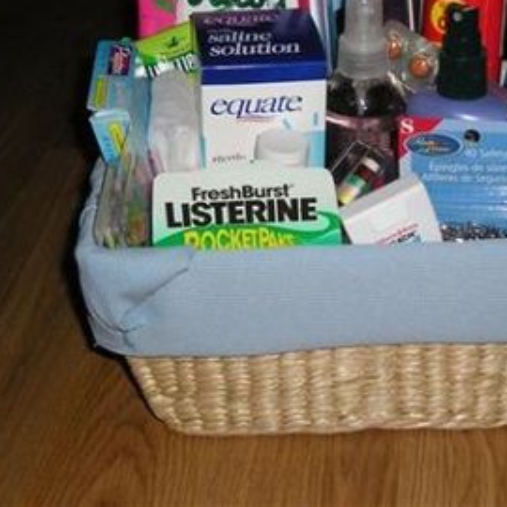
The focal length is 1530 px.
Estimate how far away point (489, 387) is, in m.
0.86
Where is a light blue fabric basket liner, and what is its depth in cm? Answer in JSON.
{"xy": [374, 293], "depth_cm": 79.0}
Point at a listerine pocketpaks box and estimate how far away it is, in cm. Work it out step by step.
Location: (245, 207)
Opposite edges: (153, 209), (335, 207)
Apparent size = √((335 - 153)² + (209 - 207)²) = 182 px
Physical size ≈ 9.6 cm
Distance from the camera = focal length × physical size / apparent size = 1530 × 9.6 / 182 = 80.7 cm
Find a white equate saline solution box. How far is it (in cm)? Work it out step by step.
Location: (260, 81)
Opposite edges: (252, 158), (258, 10)
Apparent size = √((258 - 252)² + (158 - 10)²) = 148 px
Physical size ≈ 8.2 cm
Distance from the camera = focal length × physical size / apparent size = 1530 × 8.2 / 148 = 84.8 cm
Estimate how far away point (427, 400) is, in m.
0.87
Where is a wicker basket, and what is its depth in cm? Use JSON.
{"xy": [376, 385], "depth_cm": 85.5}
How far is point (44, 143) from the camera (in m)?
1.20
